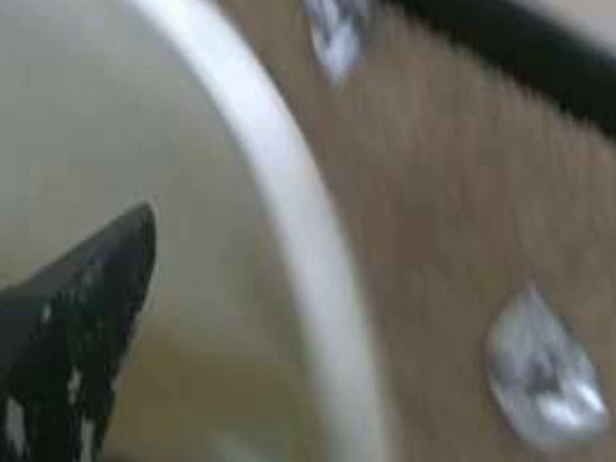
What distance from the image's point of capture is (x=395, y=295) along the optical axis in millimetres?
438

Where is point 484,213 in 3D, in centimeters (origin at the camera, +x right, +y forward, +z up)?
(10.3, 43.7, 0.8)

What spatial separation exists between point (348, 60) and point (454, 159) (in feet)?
0.284

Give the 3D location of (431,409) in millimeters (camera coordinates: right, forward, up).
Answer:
(67, 413, -72)

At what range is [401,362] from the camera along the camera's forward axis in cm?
42.6

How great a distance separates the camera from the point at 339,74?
0.485 m

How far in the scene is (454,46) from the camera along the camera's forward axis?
1.533ft

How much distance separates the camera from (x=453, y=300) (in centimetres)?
42.7

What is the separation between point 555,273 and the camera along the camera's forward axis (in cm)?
41.5

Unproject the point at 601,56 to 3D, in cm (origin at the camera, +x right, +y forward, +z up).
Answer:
(16.8, 41.3, 7.4)

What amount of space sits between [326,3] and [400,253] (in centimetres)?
13.4

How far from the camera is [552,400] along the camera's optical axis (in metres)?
0.394

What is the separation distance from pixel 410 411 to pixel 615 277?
0.126 meters

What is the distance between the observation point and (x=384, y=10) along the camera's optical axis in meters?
0.488

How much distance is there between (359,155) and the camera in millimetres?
469
